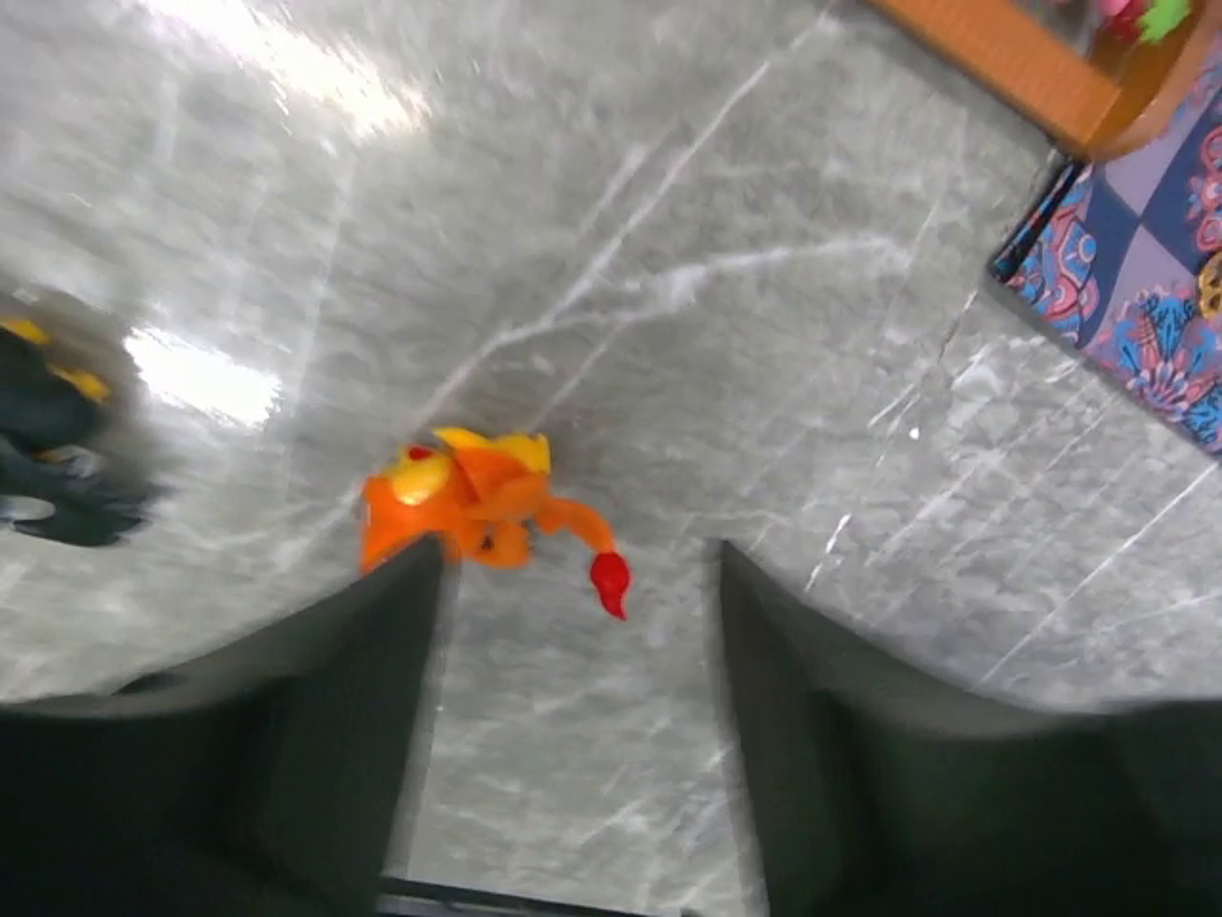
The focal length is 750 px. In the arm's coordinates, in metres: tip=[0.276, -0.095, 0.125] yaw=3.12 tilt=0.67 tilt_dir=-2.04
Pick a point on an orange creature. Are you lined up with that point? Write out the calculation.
Orange creature: at (472, 491)
Going straight down, the gripper lands at: (506, 452)
Offset right in the image: about -0.011 m
Offset up in the image: about -0.010 m
Image right, in the arm's axes = (cos(yaw), sin(yaw)) = (cos(3.12), sin(3.12)) = (-1.000, 0.022)
Image up, in the arm's axes = (-sin(yaw), cos(yaw)) = (-0.022, -1.000)
Move = offset right * image right + offset up * image up = -0.011 * (-1.000, 0.022) + (-0.010) * (-0.022, -1.000) = (0.011, 0.010) m
Target = tip + move = (0.276, -0.095) + (0.011, 0.010) = (0.287, -0.085) m
Distance to move = sqrt(0.011^2 + 0.010^2) = 0.015 m
Lined up (within 0.02 m)? 0.015 < 0.02, so yes
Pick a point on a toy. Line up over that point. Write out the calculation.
Toy: at (62, 495)
Going straight down, the gripper lands at: (506, 452)
Offset right in the image: about -0.118 m
Offset up in the image: about -0.007 m
Image right, in the arm's axes = (cos(yaw), sin(yaw)) = (cos(3.12), sin(3.12)) = (-1.000, 0.022)
Image up, in the arm's axes = (-sin(yaw), cos(yaw)) = (-0.022, -1.000)
Move = offset right * image right + offset up * image up = -0.118 * (-1.000, 0.022) + (-0.007) * (-0.022, -1.000) = (0.118, 0.004) m
Target = tip + move = (0.276, -0.095) + (0.118, 0.004) = (0.394, -0.091) m
Distance to move = sqrt(0.118^2 + 0.004^2) = 0.118 m
Lined up already (within 0.02 m)? 0.118 >= 0.02, so no
